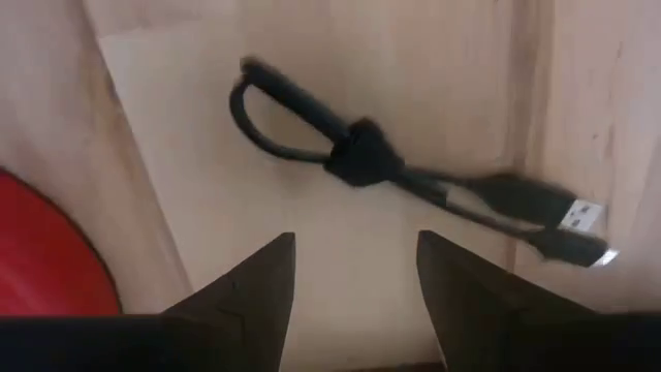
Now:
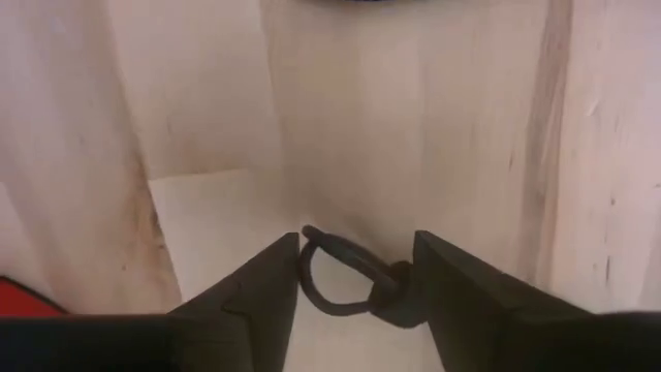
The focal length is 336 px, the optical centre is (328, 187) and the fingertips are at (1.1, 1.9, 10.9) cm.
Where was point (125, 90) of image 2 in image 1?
out of view
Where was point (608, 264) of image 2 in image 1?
[611, 135]
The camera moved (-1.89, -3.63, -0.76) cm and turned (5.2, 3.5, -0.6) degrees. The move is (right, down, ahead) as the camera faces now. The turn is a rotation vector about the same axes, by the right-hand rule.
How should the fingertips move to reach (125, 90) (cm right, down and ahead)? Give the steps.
Same point in image 1: out of view, so can't triangulate
Estimated depth ≈ 10.3 cm
Right of the camera = (x - centre x) * depth / focal length = (125 - 328) * 10.3 / 336 = -6.2 cm
Down from the camera = (y - centre y) * depth / focal length = (90 - 187) * 10.3 / 336 = -3.0 cm
From the fingertips = (right, down, depth) - fingertips = (-6.2, -3.0, 10.3) - (1.1, 1.9, 10.9) = (-7.3, -4.9, -0.6) cm
Between the fingers? no
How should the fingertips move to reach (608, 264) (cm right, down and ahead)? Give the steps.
Same point in image 1: (611, 135)
Lens distortion: small
Without the rotation = (611, 135) rotated by (-5.2, -3.5, 0.6) degrees = (576, 170)
Disparity in y = 170 - 264 = -94 px
Pixels from centre = 170 - 187 = -17 px
Depth = (focal length * move down - pixels from centre * move ahead) / disparity = (336 * (-3.63) - (-17) * (-0.76)) / (-94) = (-1219.68 - 12.92) / (-94) = -1232.6 / (-94) = 13.1 cm
Right of the camera ≈ 11.1 cm
Down from the camera ≈ 3.0 cm
From the fingertips = (right, down, depth) - fingertips = (11.1, 3.0, 13.1) - (1.1, 1.9, 10.9) = (10.0, 1.1, 2.2) cm
Between the fingers? no
